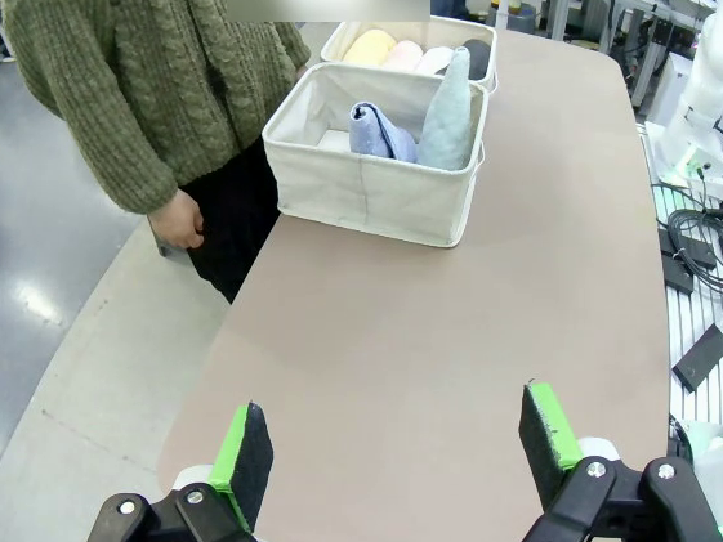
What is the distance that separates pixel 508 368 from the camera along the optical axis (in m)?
0.542

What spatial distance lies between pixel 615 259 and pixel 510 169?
8.99 inches

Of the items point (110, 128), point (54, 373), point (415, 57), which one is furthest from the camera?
point (54, 373)

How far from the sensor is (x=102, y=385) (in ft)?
4.692

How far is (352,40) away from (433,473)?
76.1 centimetres

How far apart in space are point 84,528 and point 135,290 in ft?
2.998

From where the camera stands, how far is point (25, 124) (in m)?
2.472

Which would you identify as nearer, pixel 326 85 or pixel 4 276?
pixel 326 85

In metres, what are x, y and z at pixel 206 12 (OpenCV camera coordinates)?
(-0.209, -0.357, 0.550)

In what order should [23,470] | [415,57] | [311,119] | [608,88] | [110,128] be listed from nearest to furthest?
[110,128]
[311,119]
[415,57]
[608,88]
[23,470]

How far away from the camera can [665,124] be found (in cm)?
204.1

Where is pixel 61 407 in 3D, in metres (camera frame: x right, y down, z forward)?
(-1.063, 0.487, 1.373)

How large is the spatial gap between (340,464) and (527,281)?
0.344m

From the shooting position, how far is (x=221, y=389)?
53.4 centimetres

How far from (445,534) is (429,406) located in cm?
15.0

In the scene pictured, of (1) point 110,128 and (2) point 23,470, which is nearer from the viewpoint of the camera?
(1) point 110,128

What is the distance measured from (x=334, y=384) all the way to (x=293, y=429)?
7.2 cm

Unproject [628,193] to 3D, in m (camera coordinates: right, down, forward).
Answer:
(0.461, -0.133, 0.711)

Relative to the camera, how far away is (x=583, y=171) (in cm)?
73.8

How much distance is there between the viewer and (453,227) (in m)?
0.612

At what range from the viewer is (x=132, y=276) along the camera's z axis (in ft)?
5.600

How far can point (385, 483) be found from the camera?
18.53 inches

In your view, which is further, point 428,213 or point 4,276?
point 4,276
